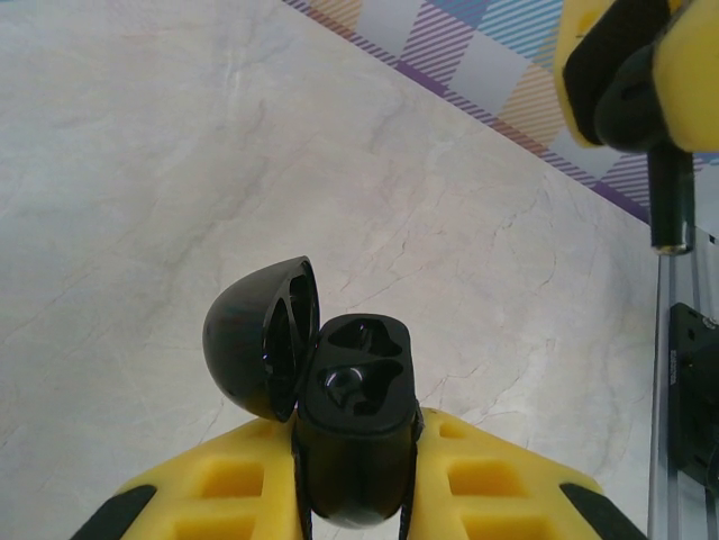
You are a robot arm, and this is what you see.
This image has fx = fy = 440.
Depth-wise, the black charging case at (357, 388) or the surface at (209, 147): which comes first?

That's the black charging case at (357, 388).

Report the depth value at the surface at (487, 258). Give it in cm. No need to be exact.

Approximately 42 cm.

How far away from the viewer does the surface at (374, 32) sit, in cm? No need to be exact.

Roughly 68 cm from the viewpoint.

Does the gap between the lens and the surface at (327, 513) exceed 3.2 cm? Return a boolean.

True

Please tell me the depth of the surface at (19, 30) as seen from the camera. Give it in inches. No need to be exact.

Roughly 16 in.

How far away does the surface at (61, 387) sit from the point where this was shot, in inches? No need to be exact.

I'd estimate 9 in.

